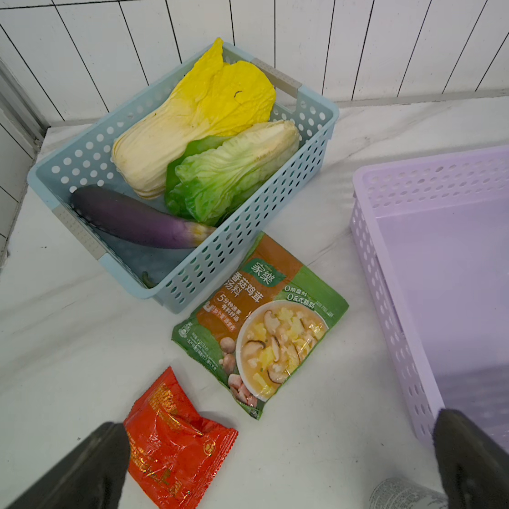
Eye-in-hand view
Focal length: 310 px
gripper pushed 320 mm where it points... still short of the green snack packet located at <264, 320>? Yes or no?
No

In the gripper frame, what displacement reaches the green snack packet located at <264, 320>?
2 mm right; 112 mm down; 197 mm forward

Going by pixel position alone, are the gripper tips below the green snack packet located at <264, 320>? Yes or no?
Yes

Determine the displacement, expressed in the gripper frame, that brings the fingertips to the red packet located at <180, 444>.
73 mm left; 169 mm down; 109 mm forward

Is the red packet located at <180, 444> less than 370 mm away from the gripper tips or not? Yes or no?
Yes

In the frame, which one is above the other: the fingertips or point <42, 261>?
Point <42, 261>

